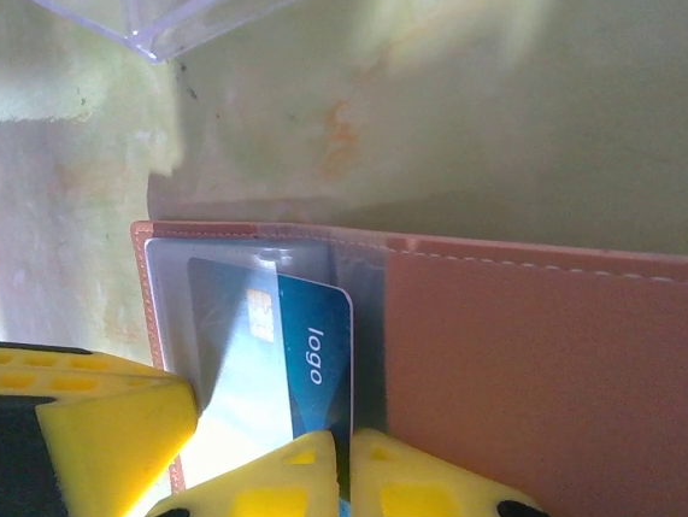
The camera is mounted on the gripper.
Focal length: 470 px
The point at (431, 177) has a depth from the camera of 8.2 cm.
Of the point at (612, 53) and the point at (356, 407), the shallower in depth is the point at (612, 53).
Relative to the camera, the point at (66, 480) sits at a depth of 9.4 cm.
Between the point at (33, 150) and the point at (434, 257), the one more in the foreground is the point at (434, 257).
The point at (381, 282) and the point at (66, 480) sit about 7.7 cm from each other.
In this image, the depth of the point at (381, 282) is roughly 8.6 cm.
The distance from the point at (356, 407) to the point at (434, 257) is 3.5 cm.
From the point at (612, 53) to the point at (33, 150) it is 22.3 cm.
